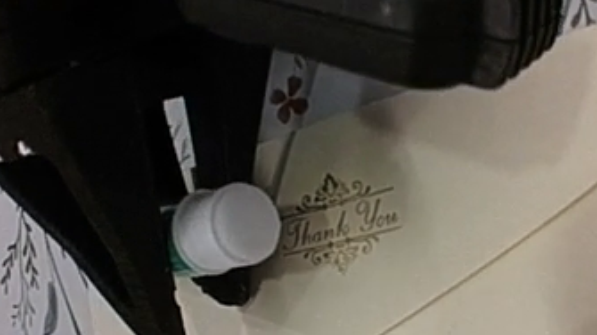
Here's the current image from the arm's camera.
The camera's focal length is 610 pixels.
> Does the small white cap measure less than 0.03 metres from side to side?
yes
